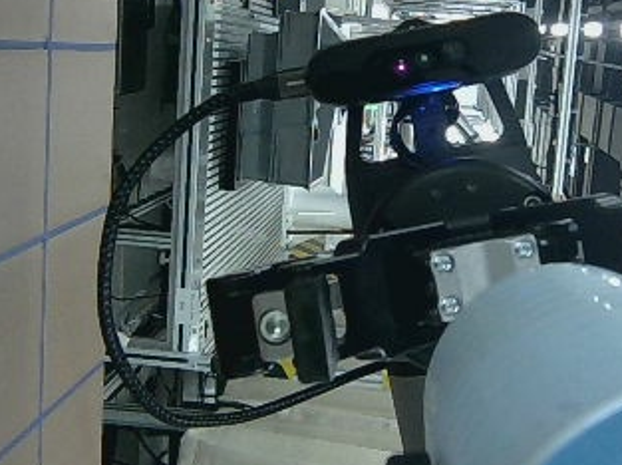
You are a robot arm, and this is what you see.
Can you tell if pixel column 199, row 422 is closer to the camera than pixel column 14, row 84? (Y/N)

Y

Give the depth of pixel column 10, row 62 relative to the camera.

Measured from the camera, pixel column 10, row 62 is 1034mm away.

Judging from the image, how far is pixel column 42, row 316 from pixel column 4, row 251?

The distance separating pixel column 42, row 316 and pixel column 4, row 251 is roughly 153mm.

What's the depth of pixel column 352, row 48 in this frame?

From the lens, pixel column 352, row 48 is about 323mm away.

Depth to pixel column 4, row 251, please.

The picture puts pixel column 4, row 251 at a depth of 1077mm.

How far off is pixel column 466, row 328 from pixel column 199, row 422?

Measured in 3D, the distance from pixel column 199, row 422 to pixel column 466, row 328 is 292mm.

